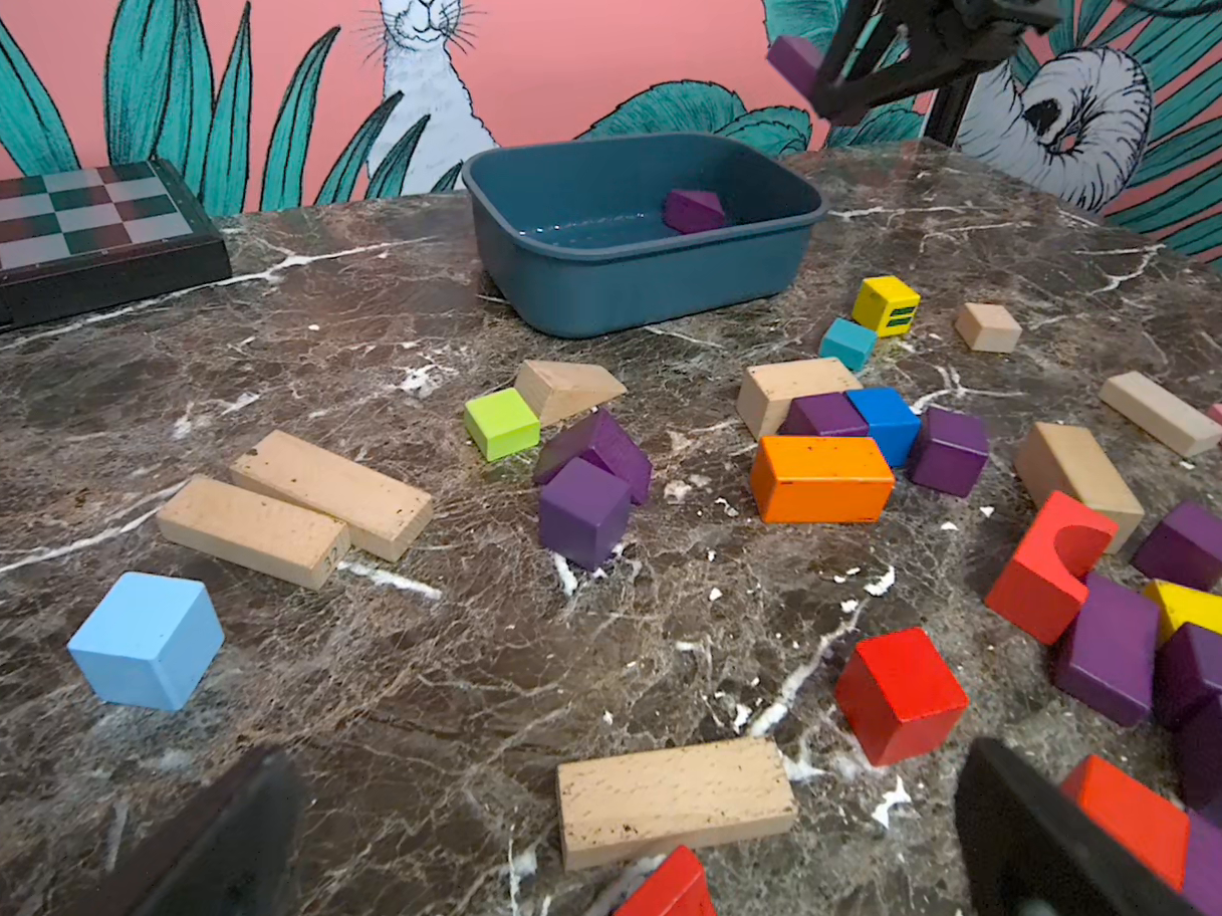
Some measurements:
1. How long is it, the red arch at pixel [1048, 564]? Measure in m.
0.062 m, roughly.
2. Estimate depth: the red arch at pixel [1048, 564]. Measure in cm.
The red arch at pixel [1048, 564] sits about 28.3 cm away.
